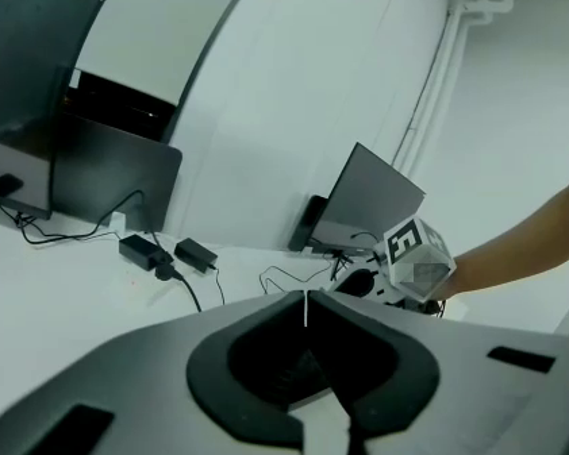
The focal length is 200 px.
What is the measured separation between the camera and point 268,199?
764 millimetres

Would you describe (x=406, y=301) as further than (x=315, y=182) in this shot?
No

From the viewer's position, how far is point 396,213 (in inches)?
32.88

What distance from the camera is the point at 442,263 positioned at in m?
0.20

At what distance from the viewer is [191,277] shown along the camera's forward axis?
474 mm

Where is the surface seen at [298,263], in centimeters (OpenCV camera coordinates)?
(4.9, 13.7, 76.3)

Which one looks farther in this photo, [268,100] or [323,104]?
[323,104]

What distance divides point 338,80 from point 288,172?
42.3 centimetres

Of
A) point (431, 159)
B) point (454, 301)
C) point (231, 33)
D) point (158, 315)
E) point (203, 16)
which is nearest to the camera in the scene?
point (158, 315)

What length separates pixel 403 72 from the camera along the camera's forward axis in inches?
30.63

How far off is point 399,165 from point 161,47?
4.080 ft

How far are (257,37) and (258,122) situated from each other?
268 mm

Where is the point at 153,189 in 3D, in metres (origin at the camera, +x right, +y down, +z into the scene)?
(-0.333, -0.086, 0.471)

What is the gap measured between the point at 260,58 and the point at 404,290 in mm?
689

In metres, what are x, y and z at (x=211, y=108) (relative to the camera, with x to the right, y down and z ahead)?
(-0.212, -0.325, 0.499)

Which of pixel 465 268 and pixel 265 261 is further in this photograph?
pixel 265 261

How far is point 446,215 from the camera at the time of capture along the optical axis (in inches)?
41.82

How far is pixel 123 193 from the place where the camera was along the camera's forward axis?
1.445 ft

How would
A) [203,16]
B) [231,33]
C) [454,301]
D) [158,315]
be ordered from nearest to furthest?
[158,315] → [231,33] → [203,16] → [454,301]

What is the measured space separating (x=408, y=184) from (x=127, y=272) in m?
0.96

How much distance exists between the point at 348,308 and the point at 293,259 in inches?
27.34

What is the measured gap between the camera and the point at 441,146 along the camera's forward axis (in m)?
1.06

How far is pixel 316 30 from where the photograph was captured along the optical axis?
51.0 cm
